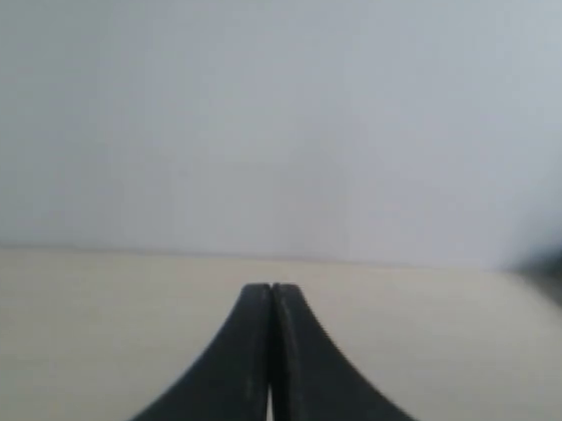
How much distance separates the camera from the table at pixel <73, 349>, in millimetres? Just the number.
507
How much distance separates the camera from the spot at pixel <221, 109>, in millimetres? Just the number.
610
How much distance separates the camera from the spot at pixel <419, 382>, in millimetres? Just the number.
564
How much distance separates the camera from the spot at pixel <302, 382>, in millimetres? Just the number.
77
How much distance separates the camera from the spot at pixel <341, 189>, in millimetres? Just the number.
715
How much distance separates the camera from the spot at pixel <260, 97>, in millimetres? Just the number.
612
